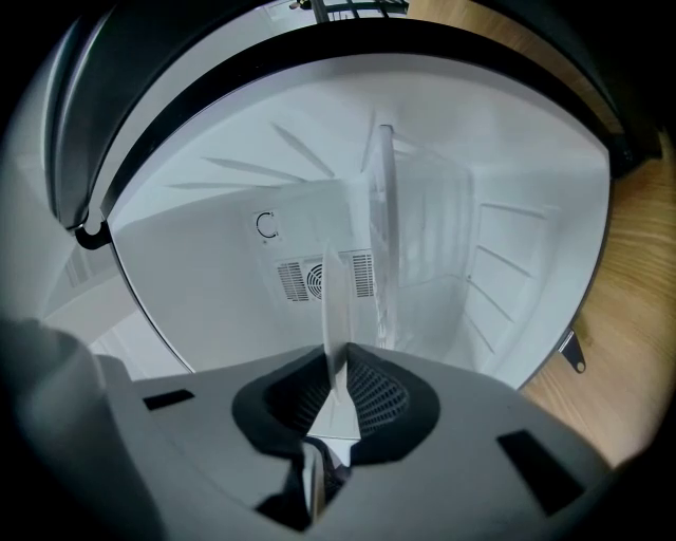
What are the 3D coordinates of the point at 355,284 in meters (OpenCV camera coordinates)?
(0.032, 0.031, 0.292)

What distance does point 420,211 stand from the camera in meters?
0.225

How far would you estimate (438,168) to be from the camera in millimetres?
192

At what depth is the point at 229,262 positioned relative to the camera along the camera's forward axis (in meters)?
0.225

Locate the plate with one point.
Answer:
(336, 308)

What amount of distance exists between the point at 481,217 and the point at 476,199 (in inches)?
1.13

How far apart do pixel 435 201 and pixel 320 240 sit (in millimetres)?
195

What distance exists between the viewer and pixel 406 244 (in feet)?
0.818

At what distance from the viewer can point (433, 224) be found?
22.9 cm

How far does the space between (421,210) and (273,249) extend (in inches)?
10.26

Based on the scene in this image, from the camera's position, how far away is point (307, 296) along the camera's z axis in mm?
314

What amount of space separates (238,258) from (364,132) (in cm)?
25.9

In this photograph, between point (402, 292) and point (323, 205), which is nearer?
point (323, 205)

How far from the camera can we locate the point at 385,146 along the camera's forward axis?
67mm

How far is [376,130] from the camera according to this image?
66mm

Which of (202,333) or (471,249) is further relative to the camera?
(471,249)

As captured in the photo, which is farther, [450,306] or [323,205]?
[450,306]

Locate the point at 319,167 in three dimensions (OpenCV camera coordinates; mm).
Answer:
(-17, -94, 134)
